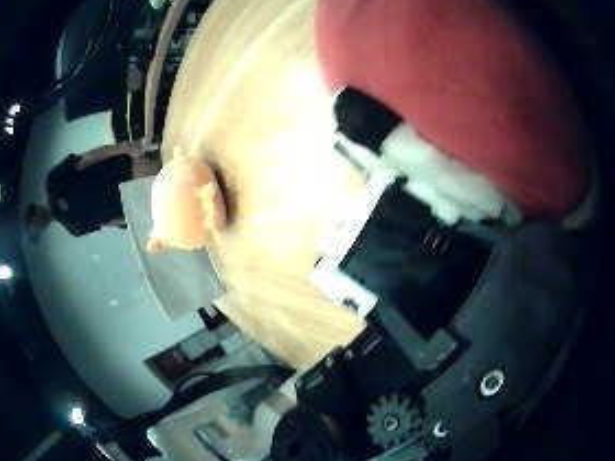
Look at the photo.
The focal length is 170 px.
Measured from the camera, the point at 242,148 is 5.9 in away.
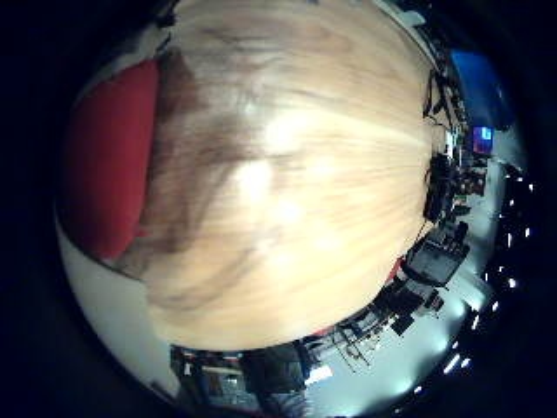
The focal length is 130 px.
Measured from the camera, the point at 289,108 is 2.4 in away.
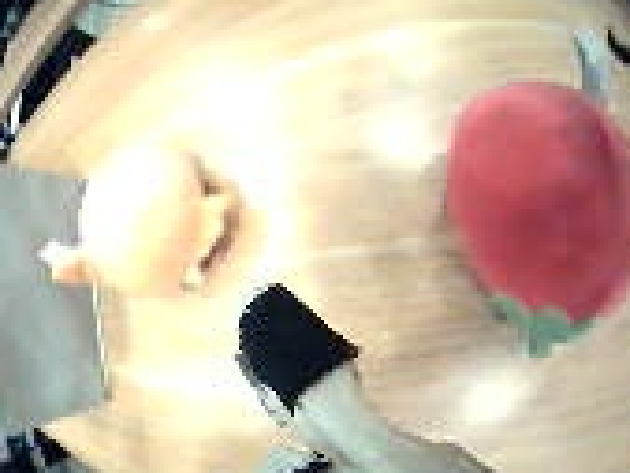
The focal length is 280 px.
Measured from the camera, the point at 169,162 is 7.2 in away.
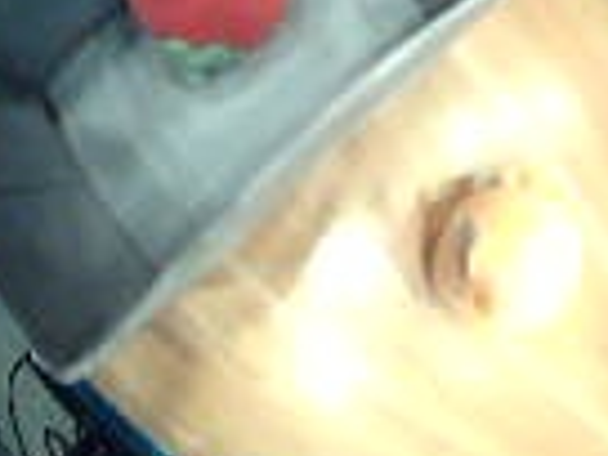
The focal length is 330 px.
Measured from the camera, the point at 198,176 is 11.0 in away.
